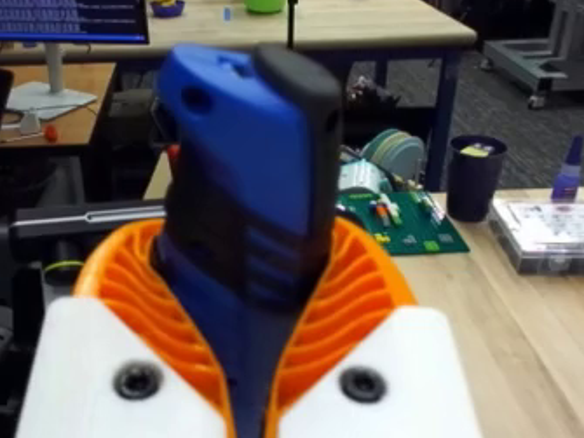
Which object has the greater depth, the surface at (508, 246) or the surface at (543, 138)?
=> I'd go with the surface at (543, 138).
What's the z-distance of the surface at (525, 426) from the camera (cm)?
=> The depth is 60 cm.
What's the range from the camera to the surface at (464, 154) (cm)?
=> The surface at (464, 154) sits about 89 cm away.
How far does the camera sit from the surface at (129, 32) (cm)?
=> About 134 cm.
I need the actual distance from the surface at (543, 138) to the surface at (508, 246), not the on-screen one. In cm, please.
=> It comes to 268 cm.
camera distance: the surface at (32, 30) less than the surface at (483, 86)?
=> Yes
